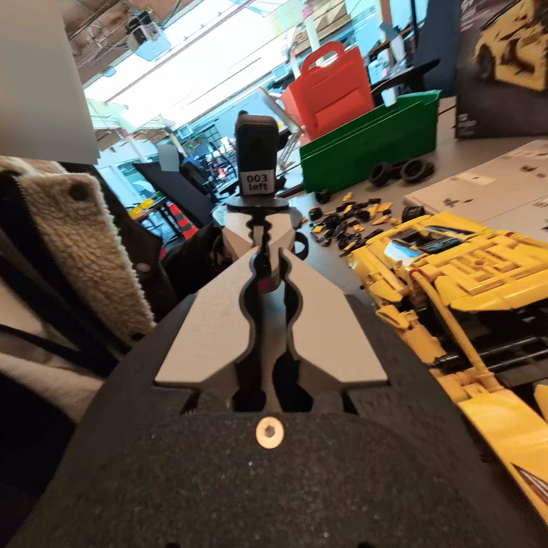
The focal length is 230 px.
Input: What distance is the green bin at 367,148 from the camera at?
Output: 487 mm
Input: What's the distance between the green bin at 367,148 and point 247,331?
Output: 539 mm
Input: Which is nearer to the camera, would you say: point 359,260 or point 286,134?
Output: point 359,260
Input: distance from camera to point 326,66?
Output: 846 mm
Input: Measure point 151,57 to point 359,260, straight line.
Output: 5413 mm
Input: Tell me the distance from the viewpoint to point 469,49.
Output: 383 mm
